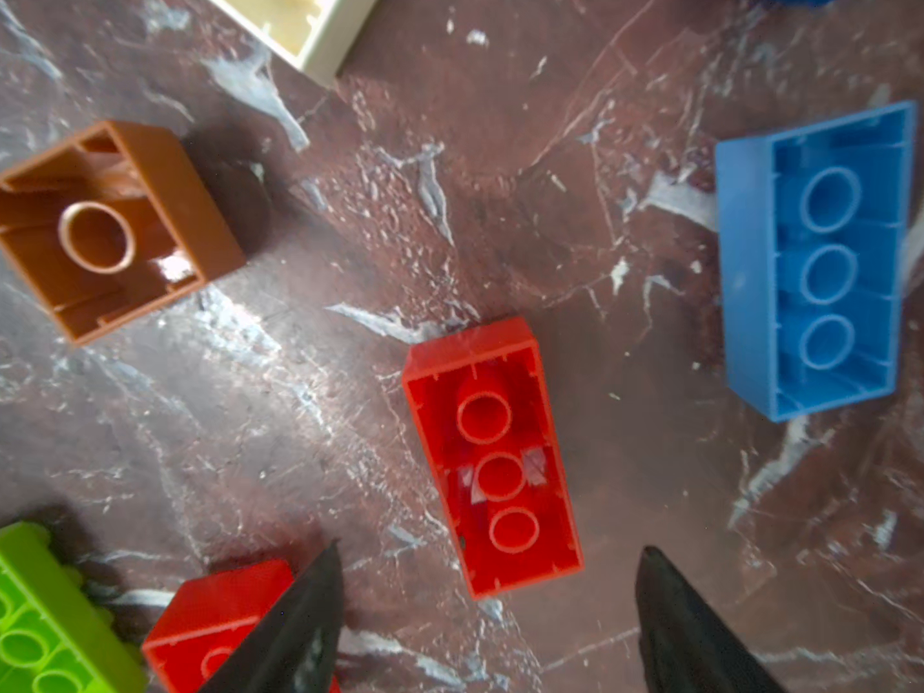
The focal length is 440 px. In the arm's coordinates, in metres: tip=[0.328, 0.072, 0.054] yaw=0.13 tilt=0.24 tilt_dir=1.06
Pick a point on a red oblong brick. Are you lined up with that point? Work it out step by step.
Red oblong brick: pixel (492, 458)
Spot straight below the gripper: (479, 502)
Offset right in the image ≈ 0.003 m
Offset up in the image ≈ 0.015 m
Image right, in the arm's axes = (cos(yaw), sin(yaw)) = (cos(0.13), sin(0.13)) = (0.992, 0.130)
Image up, in the arm's axes = (-sin(yaw), cos(yaw)) = (-0.130, 0.992)
Move = offset right × image right + offset up × image up = 0.003 × (0.992, 0.130) + 0.015 × (-0.130, 0.992) = (0.001, 0.015) m
Target = tip + move = (0.328, 0.072) + (0.001, 0.015) = (0.329, 0.087) m
Distance to move = √(0.001² + 0.015²) = 0.015 m
Lined up (within 0.02 m)? 0.015 < 0.02, so yes
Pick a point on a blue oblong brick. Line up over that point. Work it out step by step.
Blue oblong brick: pixel (819, 261)
Spot straight below the gripper: (479, 502)
Offset right in the image ≈ 0.081 m
Offset up in the image ≈ 0.060 m
Image right, in the arm's axes = (cos(yaw), sin(yaw)) = (cos(0.13), sin(0.13)) = (0.992, 0.130)
Image up, in the arm's axes = (-sin(yaw), cos(yaw)) = (-0.130, 0.992)
Move = offset right × image right + offset up × image up = 0.081 × (0.992, 0.130) + 0.060 × (-0.130, 0.992) = (0.073, 0.070) m
Target = tip + move = (0.328, 0.072) + (0.073, 0.070) = (0.401, 0.142) m
Distance to move = √(0.073² + 0.070²) = 0.101 m
Lined up before moving (within 0.02 m)? 0.101 ≥ 0.02, so no
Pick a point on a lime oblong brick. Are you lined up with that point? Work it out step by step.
Lime oblong brick: pixel (11, 632)
Spot straight below the gripper: (479, 502)
Offset right in the image ≈ -0.133 m
Offset up in the image ≈ -0.039 m
Image right, in the arm's axes = (cos(yaw), sin(yaw)) = (cos(0.13), sin(0.13)) = (0.992, 0.130)
Image up, in the arm's axes = (-sin(yaw), cos(yaw)) = (-0.130, 0.992)
Move = offset right × image right + offset up × image up = -0.133 × (0.992, 0.130) + (-0.039) × (-0.130, 0.992) = (-0.127, -0.056) m
Target = tip + move = (0.328, 0.072) + (-0.127, -0.056) = (0.201, 0.016) m
Distance to move = √((-0.127)² + (-0.056)²) = 0.139 m
Lined up (within 0.02 m)? 0.139 ≥ 0.02, so no
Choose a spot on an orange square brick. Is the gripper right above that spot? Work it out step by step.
Orange square brick: pixel (102, 228)
Spot straight below the gripper: (479, 502)
Offset right in the image ≈ -0.079 m
Offset up in the image ≈ 0.067 m
Image right, in the arm's axes = (cos(yaw), sin(yaw)) = (cos(0.13), sin(0.13)) = (0.992, 0.130)
Image up, in the arm's axes = (-sin(yaw), cos(yaw)) = (-0.130, 0.992)
Move = offset right × image right + offset up × image up = -0.079 × (0.992, 0.130) + 0.067 × (-0.130, 0.992) = (-0.087, 0.056) m
Target = tip + move = (0.328, 0.072) + (-0.087, 0.056) = (0.241, 0.128) m
Distance to move = √((-0.087)² + 0.056²) = 0.103 m
Lined up (within 0.02 m)? 0.103 ≥ 0.02, so no
